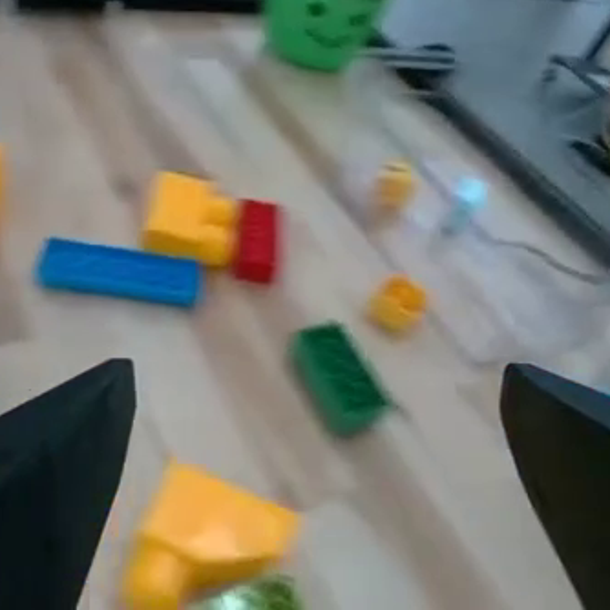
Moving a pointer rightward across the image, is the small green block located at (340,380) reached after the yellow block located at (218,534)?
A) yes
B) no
A)
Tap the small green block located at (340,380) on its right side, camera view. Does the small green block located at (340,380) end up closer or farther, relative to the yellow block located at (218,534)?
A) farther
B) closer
B)
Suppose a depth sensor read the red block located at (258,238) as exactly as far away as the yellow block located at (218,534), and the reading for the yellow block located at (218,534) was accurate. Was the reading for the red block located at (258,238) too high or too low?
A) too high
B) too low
B)
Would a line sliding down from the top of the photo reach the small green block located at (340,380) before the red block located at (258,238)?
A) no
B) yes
A)
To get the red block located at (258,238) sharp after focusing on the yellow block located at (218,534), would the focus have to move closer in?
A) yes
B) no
B)
